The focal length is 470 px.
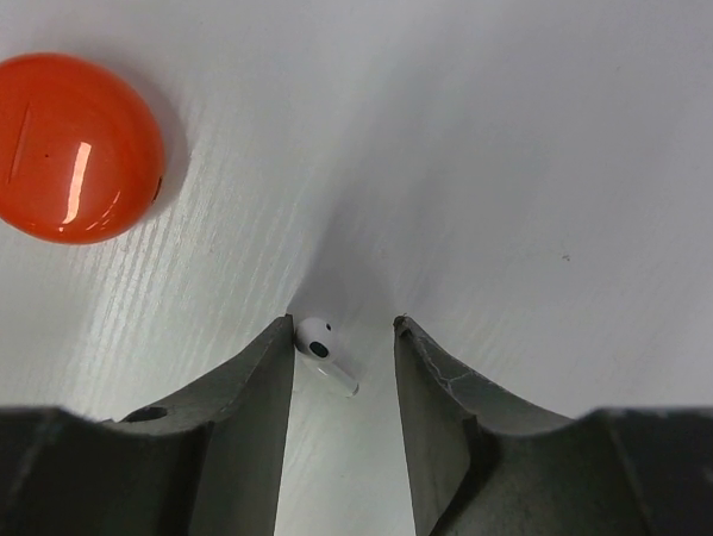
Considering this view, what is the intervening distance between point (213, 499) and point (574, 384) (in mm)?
146

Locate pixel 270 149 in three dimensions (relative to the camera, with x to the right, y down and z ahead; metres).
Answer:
(-0.026, -0.035, 0.138)

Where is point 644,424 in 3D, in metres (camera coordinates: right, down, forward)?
(0.022, 0.012, 0.035)

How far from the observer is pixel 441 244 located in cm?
15.1

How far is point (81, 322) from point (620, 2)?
0.19 meters

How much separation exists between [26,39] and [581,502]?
0.16 metres

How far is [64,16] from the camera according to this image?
12.4 cm

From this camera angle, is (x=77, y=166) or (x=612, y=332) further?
(x=612, y=332)

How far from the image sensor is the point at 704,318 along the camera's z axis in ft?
0.55

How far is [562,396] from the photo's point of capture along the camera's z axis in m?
0.17

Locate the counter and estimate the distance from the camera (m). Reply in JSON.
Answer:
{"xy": [540, 164], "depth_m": 0.146}

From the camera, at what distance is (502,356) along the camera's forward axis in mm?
163

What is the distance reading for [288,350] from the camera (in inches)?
5.14

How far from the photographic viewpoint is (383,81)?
136mm

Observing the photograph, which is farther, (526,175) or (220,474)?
(526,175)

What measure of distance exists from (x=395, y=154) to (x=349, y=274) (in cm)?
4.0

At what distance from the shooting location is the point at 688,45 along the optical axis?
141mm

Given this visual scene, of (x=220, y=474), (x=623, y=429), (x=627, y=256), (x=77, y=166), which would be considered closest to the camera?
(x=623, y=429)
